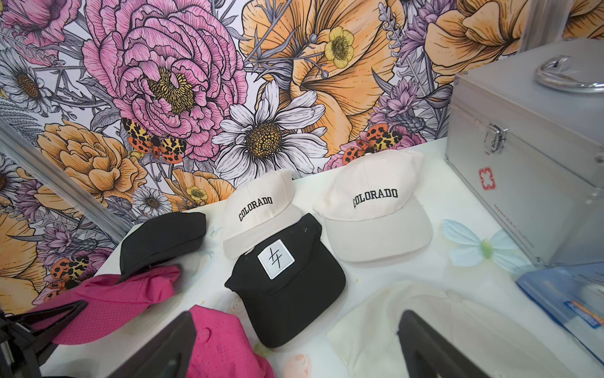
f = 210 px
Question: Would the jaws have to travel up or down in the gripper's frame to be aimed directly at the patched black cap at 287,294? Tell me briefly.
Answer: It's down in the gripper's frame.

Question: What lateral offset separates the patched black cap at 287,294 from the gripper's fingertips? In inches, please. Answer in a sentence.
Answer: Measured left/right from the fingertips, the patched black cap at 287,294 sits 0.6 inches to the left.

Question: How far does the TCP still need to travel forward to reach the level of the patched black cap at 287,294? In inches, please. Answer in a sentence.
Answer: In the gripper's forward direction, the gap from the tips to the patched black cap at 287,294 measures 6.8 inches.

